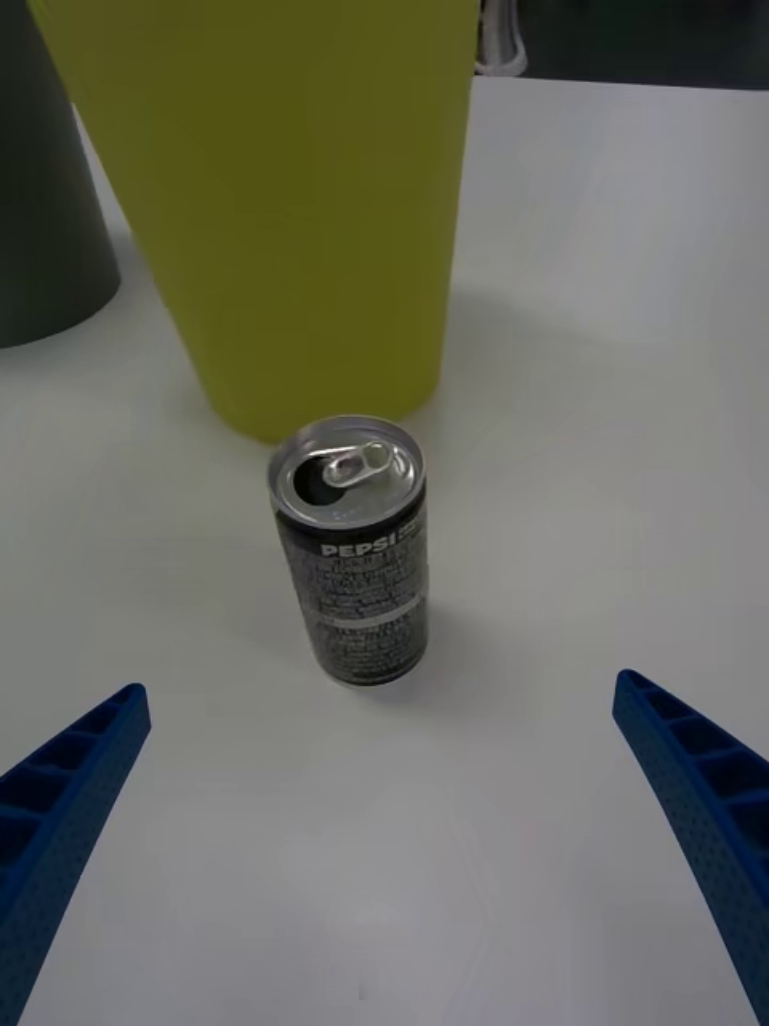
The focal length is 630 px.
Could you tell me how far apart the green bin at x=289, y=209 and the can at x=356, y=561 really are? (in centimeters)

About 15.8 centimeters.

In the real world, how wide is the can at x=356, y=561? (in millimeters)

About 49 millimeters.

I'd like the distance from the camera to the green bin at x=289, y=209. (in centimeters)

About 26.1 centimeters.

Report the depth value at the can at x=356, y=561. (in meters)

About 0.202 meters.

